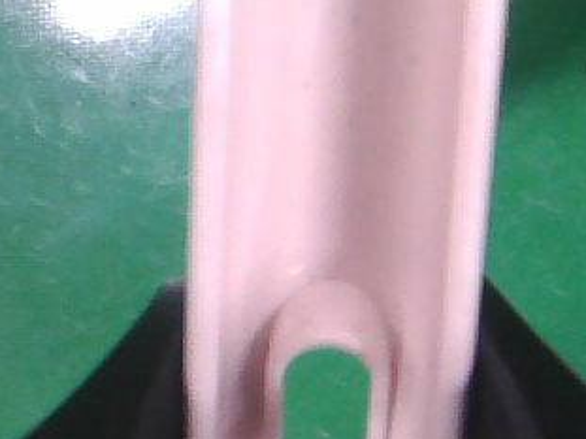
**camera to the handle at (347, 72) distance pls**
The depth is 11.8 centimeters.

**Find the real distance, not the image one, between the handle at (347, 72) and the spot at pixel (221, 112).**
Close to 1.8 centimeters.

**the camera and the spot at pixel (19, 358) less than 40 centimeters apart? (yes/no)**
Yes

